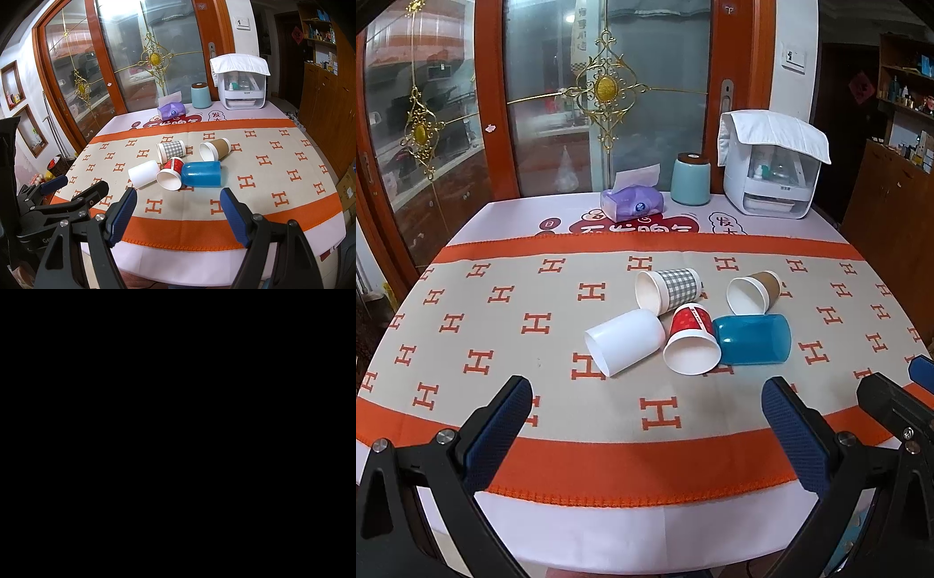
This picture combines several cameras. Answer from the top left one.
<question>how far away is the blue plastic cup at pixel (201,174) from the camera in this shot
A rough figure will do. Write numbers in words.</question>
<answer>thirty-three centimetres</answer>
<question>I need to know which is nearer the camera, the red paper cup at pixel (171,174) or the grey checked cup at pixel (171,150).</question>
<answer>the red paper cup</answer>
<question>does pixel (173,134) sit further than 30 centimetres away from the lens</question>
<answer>yes</answer>
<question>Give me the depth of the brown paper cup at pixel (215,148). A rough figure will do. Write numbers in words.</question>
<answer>thirty-eight centimetres</answer>
